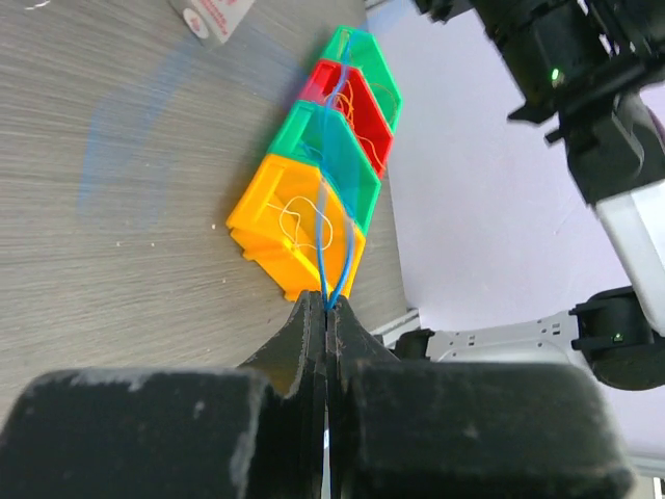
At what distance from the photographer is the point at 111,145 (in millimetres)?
367

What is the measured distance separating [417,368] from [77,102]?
1.336ft

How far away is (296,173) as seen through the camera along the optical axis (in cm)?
50.3

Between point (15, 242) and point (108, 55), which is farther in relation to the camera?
point (108, 55)

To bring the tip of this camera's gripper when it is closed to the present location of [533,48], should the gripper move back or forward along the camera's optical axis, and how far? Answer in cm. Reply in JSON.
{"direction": "forward", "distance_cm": 12.7}

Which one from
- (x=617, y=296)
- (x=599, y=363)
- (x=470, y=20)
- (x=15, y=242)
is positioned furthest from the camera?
(x=470, y=20)

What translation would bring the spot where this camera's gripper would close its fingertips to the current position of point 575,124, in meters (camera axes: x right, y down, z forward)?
(0.173, -0.108, 0.134)

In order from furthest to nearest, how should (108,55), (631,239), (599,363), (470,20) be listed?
(470,20)
(599,363)
(108,55)
(631,239)

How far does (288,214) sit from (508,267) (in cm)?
49.7

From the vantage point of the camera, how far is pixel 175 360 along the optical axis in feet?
1.295

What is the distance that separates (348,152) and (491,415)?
1.975 feet

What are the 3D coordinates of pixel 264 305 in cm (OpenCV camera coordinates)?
(-8.6, 6.7, 51.1)

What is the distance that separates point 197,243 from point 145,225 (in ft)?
0.203

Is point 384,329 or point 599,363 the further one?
point 384,329

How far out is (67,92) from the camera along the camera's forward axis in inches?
13.31

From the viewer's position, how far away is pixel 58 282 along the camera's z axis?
1.038ft

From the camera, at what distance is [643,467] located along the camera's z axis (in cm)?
72.8

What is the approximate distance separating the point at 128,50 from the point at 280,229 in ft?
0.854

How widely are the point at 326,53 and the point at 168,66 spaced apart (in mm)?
308

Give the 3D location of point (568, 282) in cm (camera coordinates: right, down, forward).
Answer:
(44.7, 5.8, 76.9)

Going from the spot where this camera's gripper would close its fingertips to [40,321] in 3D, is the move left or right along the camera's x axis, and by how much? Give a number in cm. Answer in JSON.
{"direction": "left", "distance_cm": 21.7}

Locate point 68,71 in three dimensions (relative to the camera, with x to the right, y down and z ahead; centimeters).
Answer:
(-22.4, -15.3, 34.1)

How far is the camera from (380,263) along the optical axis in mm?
812

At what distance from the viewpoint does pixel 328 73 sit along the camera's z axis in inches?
24.83

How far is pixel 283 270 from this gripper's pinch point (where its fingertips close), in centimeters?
34.7

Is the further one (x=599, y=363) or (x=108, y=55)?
(x=599, y=363)

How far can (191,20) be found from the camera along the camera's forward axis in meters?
0.450
